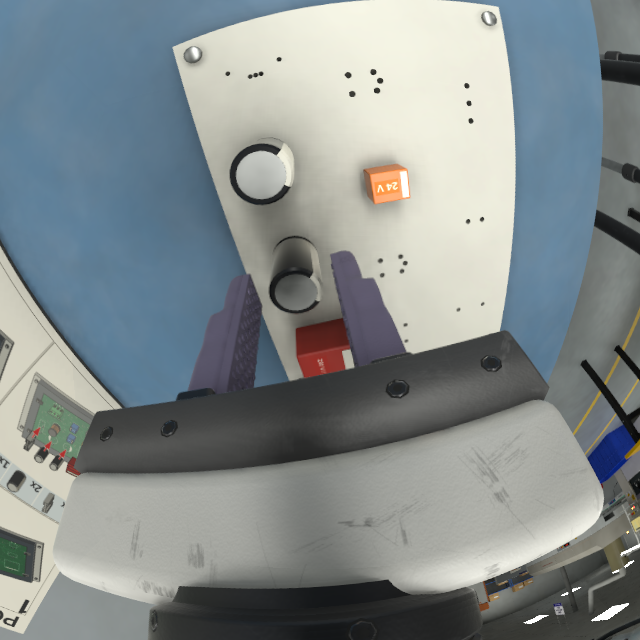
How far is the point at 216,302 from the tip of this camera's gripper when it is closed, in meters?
0.077

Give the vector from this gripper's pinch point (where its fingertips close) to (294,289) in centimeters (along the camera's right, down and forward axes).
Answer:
(0.1, 0.5, -0.9)

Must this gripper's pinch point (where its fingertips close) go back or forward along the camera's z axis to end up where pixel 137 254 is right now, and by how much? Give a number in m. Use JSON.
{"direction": "forward", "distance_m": 0.025}

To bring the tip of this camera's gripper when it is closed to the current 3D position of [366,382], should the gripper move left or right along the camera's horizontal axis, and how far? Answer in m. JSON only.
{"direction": "right", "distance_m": 0.022}

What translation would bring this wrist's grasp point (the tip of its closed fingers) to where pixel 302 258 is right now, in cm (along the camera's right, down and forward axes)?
(0.4, -1.0, -0.6)

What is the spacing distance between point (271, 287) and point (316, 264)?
2.5 cm

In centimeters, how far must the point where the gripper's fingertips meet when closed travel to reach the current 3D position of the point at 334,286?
4.4

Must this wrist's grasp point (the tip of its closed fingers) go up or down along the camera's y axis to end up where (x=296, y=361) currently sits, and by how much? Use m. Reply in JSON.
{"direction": "down", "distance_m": 0.048}

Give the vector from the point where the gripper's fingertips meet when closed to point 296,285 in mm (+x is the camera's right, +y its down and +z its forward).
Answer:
(2, 3, -10)

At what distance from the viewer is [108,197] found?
5.96 inches

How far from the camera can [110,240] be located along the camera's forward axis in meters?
0.168

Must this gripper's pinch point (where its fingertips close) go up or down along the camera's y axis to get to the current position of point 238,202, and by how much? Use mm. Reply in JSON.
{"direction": "up", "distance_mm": 42}

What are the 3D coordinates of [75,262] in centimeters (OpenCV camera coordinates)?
(-17.0, -4.0, 17.2)

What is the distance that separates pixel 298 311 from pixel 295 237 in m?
0.044

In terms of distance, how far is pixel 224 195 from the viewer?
151mm

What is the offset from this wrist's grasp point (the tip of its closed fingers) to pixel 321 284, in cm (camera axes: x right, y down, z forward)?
(1.3, 0.3, -0.9)

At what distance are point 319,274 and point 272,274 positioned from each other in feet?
0.071

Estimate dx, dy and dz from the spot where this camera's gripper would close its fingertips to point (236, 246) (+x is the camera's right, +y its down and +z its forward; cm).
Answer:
(-3.8, -2.5, 3.0)

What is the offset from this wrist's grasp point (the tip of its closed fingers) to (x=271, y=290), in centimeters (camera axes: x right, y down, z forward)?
(-1.0, 0.6, -0.9)

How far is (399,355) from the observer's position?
0.269ft
